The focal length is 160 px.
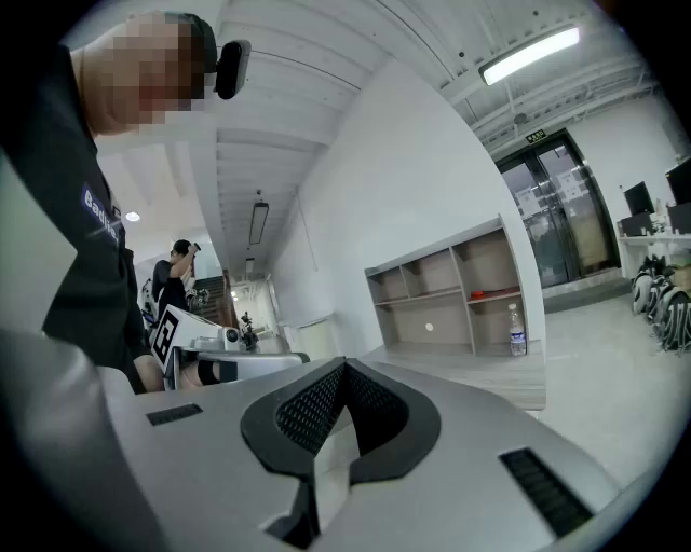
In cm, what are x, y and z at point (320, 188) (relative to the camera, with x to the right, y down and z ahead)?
(-30.7, -107.5, 180.8)

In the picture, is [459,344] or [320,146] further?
[320,146]

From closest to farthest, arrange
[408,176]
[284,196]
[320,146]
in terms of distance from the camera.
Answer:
[408,176], [320,146], [284,196]

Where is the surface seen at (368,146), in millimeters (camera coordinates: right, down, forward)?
(191, -1088, 1130)

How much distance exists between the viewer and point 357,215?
4.502 feet

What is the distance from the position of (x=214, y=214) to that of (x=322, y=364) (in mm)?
2980

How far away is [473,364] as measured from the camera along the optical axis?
0.569 meters

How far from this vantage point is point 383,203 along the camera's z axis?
113.2 centimetres

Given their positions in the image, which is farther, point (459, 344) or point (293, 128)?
point (293, 128)

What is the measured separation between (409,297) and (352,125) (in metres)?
1.626

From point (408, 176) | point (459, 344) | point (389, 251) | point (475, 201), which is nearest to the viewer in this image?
point (475, 201)

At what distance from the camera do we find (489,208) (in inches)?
23.91

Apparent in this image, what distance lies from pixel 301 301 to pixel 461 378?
2545 millimetres

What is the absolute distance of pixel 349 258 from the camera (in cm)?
156.0

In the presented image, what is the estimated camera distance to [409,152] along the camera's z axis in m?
0.879

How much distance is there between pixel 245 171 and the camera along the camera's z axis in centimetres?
170.3

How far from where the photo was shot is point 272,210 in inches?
105.64

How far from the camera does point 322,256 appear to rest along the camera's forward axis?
77.91 inches

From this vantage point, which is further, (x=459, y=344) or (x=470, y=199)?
(x=459, y=344)

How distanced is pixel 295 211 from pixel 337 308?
1741mm

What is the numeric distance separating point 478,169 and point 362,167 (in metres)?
0.916

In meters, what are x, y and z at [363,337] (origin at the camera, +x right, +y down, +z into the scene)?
(0.175, 0.602, 1.554)

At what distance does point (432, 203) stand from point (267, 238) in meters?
3.659
